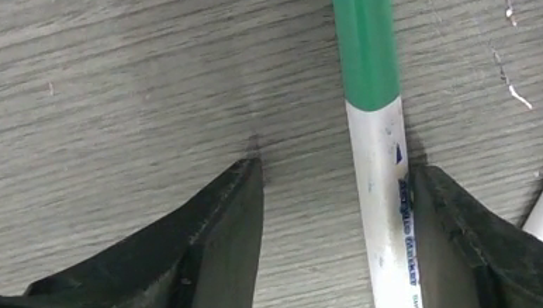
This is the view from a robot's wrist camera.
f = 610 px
depth to point (4,69) - 5.7 inches
point (442,146) to point (289,101) straight line - 1.5 inches
point-to-point distance point (4,69)–point (488,241) - 4.4 inches
depth order point (488,241) vs point (99,31) - farther - point (99,31)
distance point (411,182) to point (99,31) - 3.2 inches
sensor-to-point (289,101) distance - 5.6 inches
distance from camera to point (59,55) - 5.6 inches
